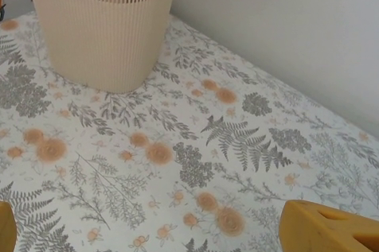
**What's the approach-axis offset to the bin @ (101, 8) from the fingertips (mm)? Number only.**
398

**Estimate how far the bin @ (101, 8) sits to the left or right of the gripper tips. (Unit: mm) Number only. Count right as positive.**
-65

